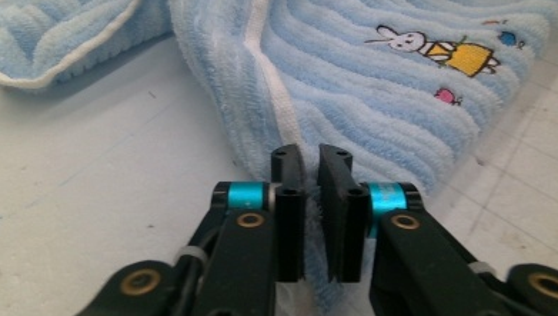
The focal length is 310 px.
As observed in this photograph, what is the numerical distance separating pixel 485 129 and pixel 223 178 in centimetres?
11.3

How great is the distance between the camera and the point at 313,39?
156 millimetres

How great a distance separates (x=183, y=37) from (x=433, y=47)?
10.8 centimetres

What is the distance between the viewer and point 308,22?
0.16m

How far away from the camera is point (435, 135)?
0.342ft

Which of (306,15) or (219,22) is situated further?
(306,15)

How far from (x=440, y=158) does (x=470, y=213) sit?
29 mm

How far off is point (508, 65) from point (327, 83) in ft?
0.26

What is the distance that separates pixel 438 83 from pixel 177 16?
107mm

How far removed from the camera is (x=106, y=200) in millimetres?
117

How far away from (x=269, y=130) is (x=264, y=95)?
1.2 cm

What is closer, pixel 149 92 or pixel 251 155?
pixel 251 155

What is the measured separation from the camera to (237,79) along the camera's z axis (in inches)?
4.14

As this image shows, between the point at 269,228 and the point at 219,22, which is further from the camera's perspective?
the point at 219,22

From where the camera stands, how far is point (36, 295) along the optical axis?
100 millimetres

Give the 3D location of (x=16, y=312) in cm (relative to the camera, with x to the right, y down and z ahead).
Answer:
(-8.3, 4.9, 9.7)

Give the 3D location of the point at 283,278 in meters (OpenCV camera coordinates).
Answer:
(0.001, 0.030, 0.076)

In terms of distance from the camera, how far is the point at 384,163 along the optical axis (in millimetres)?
102

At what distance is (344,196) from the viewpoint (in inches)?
2.86

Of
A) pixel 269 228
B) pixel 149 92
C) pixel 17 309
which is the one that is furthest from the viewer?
pixel 149 92

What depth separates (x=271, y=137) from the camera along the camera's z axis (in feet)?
0.34

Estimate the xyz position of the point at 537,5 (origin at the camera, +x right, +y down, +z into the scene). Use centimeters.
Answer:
(12.9, -7.6, 15.4)

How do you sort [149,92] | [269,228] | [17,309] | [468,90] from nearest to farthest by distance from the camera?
[269,228] → [17,309] → [468,90] → [149,92]
